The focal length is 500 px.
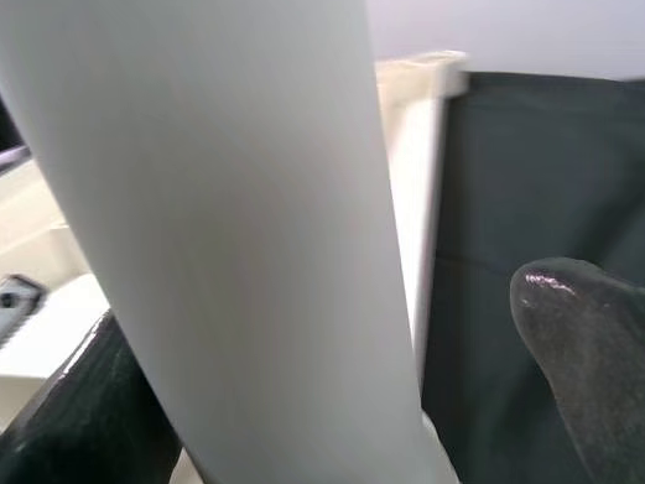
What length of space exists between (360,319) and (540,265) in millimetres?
46

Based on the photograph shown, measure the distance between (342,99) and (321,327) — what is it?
28 mm

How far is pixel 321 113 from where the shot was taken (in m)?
0.061

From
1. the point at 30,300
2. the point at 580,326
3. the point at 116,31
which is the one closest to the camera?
the point at 116,31

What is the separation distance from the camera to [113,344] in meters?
0.066

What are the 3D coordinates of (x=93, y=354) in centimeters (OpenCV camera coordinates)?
(-3.0, 1.5, 6.5)

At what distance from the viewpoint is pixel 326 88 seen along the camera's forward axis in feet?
0.200

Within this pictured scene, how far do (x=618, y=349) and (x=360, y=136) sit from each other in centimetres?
4.6

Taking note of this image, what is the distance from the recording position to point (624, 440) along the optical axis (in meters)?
0.068

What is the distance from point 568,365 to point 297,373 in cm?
4.8

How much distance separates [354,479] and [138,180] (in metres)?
0.048

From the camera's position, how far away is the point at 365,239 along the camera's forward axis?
6.5 centimetres

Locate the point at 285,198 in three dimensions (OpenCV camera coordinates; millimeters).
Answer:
(-4, -5, 60)

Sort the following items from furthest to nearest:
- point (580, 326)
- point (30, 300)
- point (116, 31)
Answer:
point (30, 300) → point (580, 326) → point (116, 31)

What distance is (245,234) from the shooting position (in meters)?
0.059

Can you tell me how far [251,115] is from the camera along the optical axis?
0.057 meters

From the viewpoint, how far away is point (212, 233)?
59 millimetres

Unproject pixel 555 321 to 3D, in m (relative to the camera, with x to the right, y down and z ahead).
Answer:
(0.039, 0.013, 0.083)

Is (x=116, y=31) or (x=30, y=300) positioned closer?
(x=116, y=31)

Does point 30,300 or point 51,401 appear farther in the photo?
point 30,300

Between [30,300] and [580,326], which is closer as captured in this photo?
[580,326]

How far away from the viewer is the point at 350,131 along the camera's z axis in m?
0.064

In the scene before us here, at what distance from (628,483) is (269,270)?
2.25 inches
